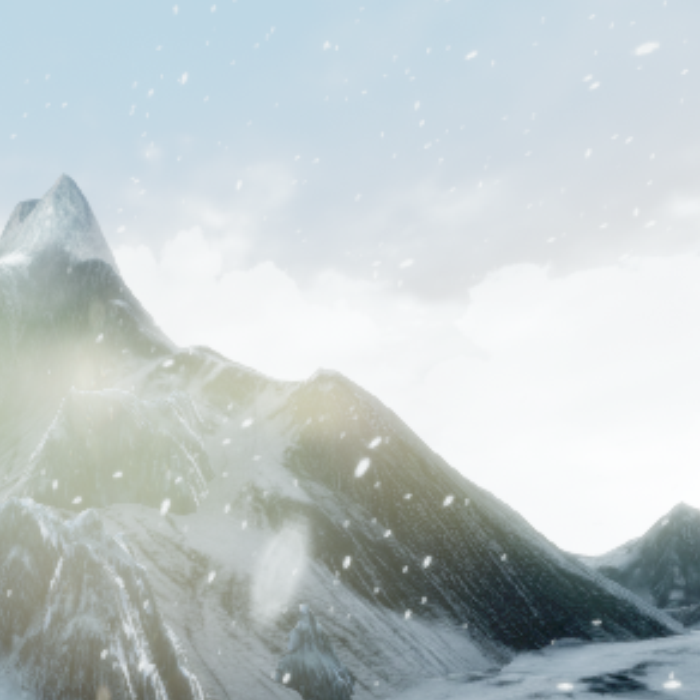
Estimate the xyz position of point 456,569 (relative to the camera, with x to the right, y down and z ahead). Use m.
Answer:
(2.87, 6.42, 22.61)

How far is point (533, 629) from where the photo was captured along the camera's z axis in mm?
21837

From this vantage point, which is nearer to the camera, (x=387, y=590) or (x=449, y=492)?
(x=387, y=590)

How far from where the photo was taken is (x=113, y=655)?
41.6ft

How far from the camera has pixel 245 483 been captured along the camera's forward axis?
23.5 metres

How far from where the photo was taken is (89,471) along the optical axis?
868 inches

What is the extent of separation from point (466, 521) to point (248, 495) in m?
6.86

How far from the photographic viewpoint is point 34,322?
41.3m

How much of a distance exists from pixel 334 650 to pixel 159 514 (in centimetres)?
713

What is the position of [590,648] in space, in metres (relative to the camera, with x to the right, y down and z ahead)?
(5.96, 7.80, 20.81)

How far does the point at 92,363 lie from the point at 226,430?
12.4 meters

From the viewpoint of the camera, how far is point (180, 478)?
886 inches

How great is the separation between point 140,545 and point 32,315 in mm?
26827

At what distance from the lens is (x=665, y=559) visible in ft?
114

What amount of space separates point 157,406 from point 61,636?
1269cm

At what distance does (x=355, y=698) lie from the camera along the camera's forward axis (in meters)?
15.7

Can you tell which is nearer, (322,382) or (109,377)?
(322,382)

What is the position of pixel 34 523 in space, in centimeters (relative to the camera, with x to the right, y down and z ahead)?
(-691, 388, 1564)

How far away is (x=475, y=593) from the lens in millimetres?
22140

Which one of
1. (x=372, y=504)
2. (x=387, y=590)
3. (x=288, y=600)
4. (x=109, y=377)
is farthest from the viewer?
(x=109, y=377)

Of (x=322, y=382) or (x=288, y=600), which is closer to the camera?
(x=288, y=600)

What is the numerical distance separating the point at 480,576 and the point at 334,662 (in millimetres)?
7460

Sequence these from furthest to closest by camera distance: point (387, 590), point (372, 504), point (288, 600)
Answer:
point (372, 504), point (387, 590), point (288, 600)
